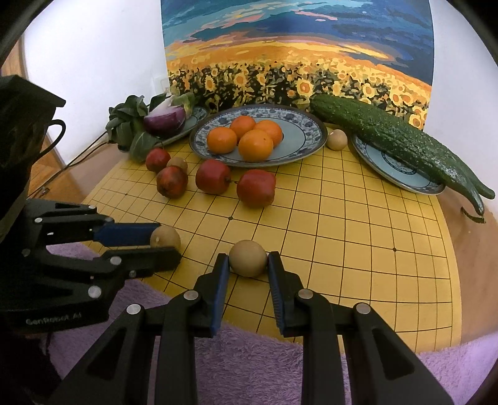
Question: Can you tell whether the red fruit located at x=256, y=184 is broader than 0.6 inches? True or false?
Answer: true

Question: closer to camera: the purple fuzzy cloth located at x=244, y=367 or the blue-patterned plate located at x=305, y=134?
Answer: the purple fuzzy cloth

